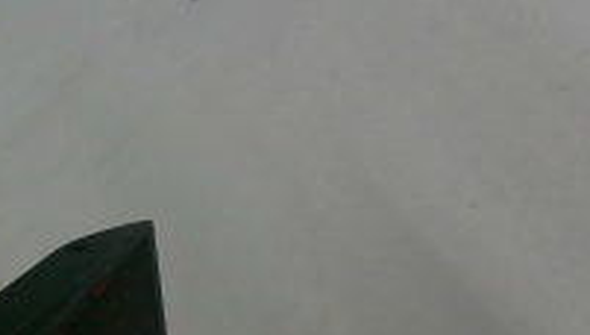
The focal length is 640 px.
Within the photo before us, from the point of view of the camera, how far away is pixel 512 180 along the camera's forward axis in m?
0.19

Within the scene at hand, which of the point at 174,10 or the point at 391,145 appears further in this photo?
the point at 174,10

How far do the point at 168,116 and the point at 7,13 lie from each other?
8.9cm

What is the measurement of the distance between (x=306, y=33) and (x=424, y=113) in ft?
0.17

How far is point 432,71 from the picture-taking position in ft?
0.68

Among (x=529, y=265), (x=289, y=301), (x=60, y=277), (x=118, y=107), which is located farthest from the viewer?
(x=118, y=107)

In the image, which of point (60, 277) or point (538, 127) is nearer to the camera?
point (60, 277)

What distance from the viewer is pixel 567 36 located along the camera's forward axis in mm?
197

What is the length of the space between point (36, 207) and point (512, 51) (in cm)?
17.2

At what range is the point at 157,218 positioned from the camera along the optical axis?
0.731ft

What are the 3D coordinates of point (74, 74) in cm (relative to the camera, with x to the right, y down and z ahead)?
(-7.9, -3.4, 25.4)

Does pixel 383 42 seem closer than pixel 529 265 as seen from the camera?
No

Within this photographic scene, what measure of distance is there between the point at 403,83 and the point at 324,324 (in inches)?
3.22

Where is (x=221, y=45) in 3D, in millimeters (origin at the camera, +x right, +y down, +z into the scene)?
(-25, -43, 237)

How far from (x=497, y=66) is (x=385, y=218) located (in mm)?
61

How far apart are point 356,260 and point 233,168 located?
0.05m

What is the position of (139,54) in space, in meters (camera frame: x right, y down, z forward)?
(-0.055, -0.041, 0.247)

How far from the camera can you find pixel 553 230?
0.586ft

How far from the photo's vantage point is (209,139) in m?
0.23

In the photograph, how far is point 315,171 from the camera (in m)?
0.21

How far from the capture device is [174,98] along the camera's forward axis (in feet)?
0.78

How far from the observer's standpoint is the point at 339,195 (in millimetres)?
204

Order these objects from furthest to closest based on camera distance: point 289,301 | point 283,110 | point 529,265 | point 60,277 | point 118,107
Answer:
point 118,107, point 283,110, point 289,301, point 529,265, point 60,277
